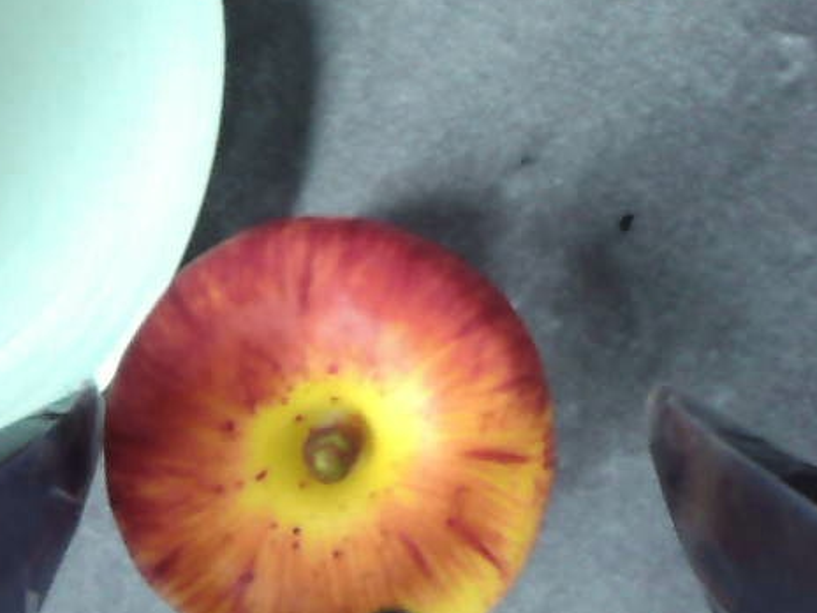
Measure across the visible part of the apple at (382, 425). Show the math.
True size ≈ 6.4 cm
Edge pixels: (110, 501), (545, 381)
Size in the image = sqrt((545 - 110)^2 + (501 - 381)^2) = 451 px
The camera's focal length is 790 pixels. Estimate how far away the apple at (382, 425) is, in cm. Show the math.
Distance from the camera = focal length * true size / size in the image = 790 * 6.4 / 451 = 11.2 cm
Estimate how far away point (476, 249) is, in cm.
17.0
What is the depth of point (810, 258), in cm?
16.0
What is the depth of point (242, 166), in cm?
18.0
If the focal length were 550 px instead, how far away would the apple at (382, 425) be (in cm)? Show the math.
Distance from the camera = focal length * true size / size in the image = 550 * 6.4 / 451 = 7.8 cm
